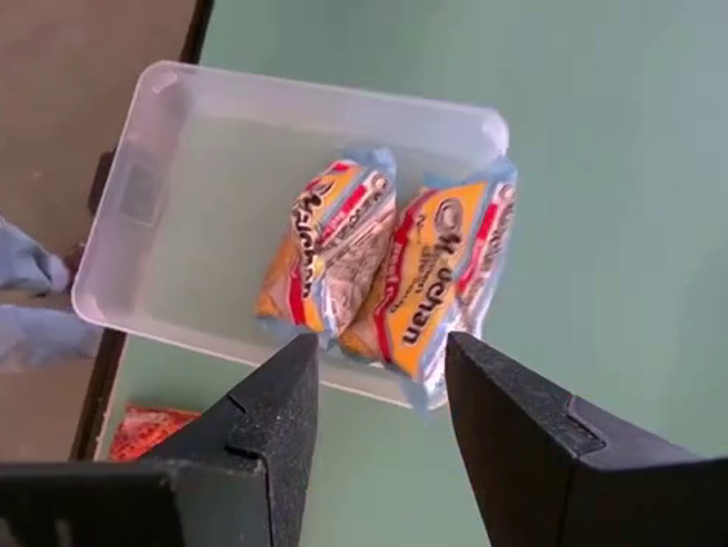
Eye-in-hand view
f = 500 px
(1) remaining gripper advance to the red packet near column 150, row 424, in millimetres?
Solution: Approximately 188 mm.
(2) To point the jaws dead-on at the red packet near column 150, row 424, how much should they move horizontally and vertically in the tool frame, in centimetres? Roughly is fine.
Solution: Left: 15 cm; down: 16 cm.
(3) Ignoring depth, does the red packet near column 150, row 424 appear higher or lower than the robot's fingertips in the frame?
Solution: Lower.
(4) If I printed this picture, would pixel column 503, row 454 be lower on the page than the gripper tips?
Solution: Yes.
